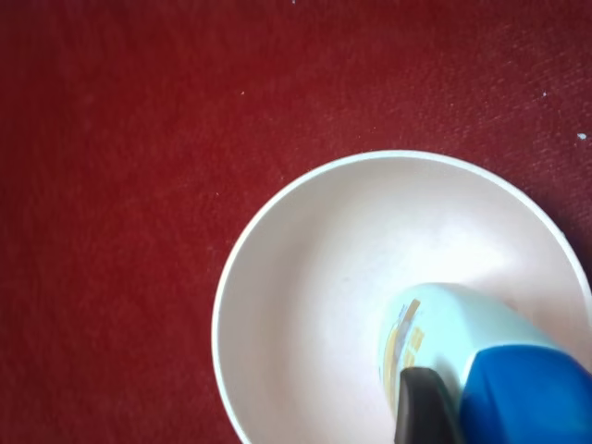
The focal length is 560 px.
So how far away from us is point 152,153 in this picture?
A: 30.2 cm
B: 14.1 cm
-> A
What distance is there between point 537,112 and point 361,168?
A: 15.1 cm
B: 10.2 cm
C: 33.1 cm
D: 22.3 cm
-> B
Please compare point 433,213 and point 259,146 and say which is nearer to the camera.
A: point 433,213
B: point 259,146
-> A
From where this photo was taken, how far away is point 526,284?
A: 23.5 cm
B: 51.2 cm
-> A
